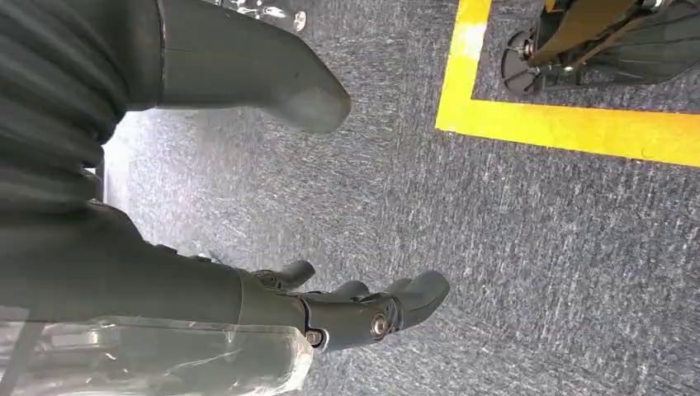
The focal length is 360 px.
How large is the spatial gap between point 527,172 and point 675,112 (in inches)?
7.28

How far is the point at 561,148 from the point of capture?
52.1cm

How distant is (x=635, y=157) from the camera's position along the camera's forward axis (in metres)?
0.462

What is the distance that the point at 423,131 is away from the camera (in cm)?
67.9

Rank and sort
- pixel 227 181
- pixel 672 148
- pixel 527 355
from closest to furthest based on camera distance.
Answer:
1. pixel 672 148
2. pixel 527 355
3. pixel 227 181

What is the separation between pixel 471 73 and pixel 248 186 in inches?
29.17

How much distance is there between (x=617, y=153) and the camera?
0.476 m

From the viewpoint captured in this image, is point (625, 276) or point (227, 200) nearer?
point (625, 276)

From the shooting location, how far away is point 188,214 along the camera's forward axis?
141.7 cm

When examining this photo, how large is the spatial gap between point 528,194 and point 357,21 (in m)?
0.507

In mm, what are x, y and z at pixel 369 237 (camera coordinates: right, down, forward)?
(41, 80, 786)

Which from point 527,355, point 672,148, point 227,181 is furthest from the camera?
point 227,181

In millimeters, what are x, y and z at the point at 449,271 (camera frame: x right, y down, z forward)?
(182, 131, 655)

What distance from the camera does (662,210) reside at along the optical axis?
447 mm

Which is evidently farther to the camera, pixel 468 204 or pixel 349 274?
pixel 349 274

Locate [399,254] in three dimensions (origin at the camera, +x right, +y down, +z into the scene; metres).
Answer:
(0.099, 0.110, 0.732)

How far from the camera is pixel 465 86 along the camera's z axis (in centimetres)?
61.7

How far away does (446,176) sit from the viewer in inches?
25.66

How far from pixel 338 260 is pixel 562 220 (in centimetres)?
48.7

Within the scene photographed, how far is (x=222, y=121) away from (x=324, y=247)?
613 millimetres

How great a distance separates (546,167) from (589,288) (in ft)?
0.606

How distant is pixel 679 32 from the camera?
419mm

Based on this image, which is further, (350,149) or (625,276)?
(350,149)
